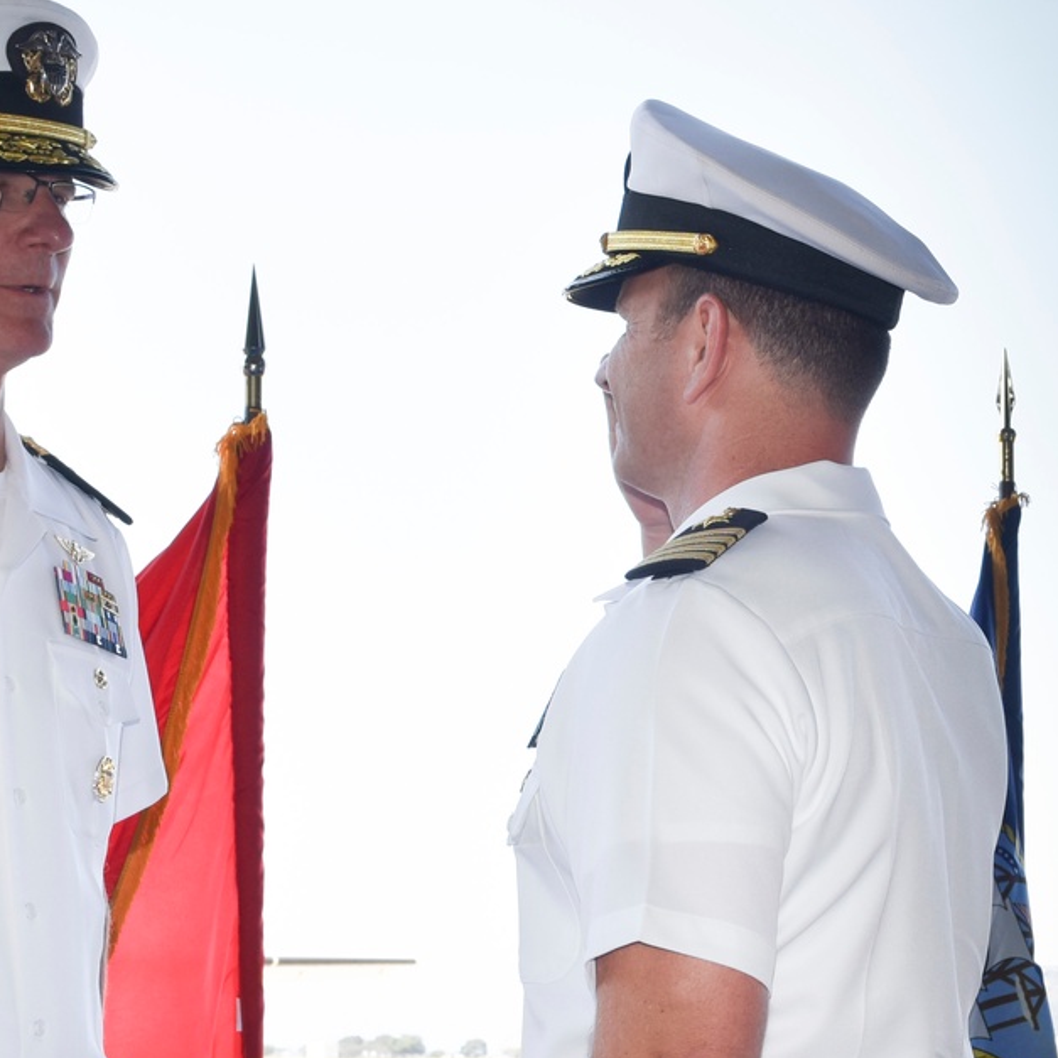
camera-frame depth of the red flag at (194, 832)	3.81 m.
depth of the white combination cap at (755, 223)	2.24 m.
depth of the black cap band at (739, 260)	2.24 m.
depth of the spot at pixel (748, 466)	2.24 m.
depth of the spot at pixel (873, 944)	2.13 m.
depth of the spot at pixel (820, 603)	2.14 m.
